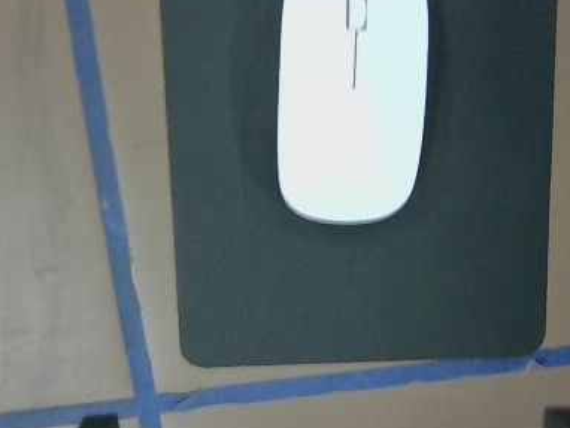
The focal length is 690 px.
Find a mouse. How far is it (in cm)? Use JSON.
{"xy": [354, 27], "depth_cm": 27.3}
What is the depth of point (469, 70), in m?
0.293
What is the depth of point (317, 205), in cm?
29.0
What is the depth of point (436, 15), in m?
0.289
